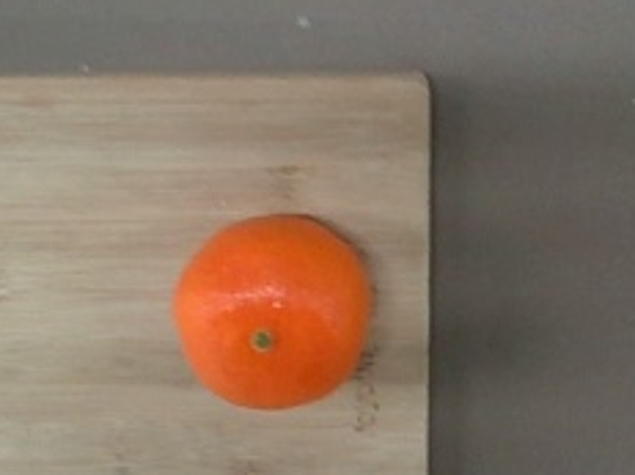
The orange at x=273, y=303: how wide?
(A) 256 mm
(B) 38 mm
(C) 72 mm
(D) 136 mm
(C)
